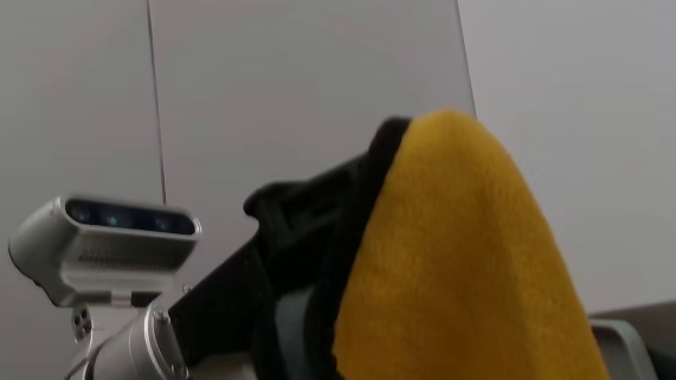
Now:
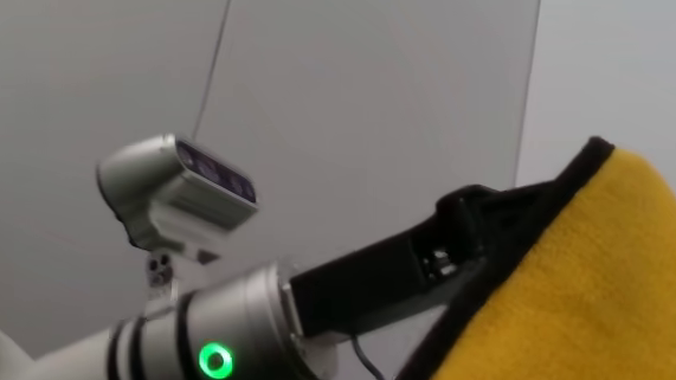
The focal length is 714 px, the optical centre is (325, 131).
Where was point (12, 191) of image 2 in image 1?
[3, 242]
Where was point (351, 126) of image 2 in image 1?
[297, 81]
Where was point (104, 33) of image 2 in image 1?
[37, 71]
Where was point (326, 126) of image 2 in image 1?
[274, 89]
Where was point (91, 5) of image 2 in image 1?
[16, 49]
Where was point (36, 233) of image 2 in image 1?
hidden
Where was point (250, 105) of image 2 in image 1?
[197, 93]
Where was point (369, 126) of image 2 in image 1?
[315, 75]
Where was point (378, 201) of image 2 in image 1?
[345, 142]
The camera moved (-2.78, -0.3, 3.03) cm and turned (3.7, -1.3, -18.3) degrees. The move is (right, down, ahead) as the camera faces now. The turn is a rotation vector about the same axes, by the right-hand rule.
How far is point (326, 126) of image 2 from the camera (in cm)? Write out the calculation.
In image 1: (274, 89)
Lens distortion: small
Corrected for the turn = (274, 89) rotated by (-3.7, 1.3, 18.3) degrees = (299, 123)
Parallax in x = 299 − 326 = -27 px
Pixels from centre = 299 − 325 = -26 px
Depth = (focal length × move right − pixels from centre × move ahead) ÷ parallax = (714 × (-2.78) − (-26) × 3.03) ÷ (-27) = (-1984.92 − (-78.78)) ÷ (-27) = -1906.14 ÷ (-27) = 70.6 cm
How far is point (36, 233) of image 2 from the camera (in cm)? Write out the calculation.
In image 1: hidden, so can't triangulate
Depth by eye ≈ 57.6 cm
